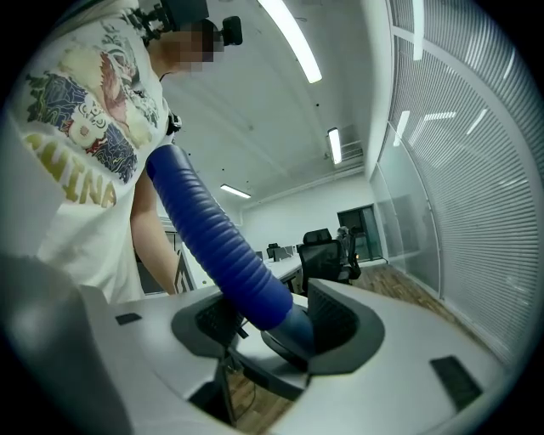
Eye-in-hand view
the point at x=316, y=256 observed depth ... 162 cm
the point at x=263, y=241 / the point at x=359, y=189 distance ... 449 cm
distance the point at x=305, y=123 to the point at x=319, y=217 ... 320 cm
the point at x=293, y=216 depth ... 521 cm
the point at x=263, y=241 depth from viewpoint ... 575 cm
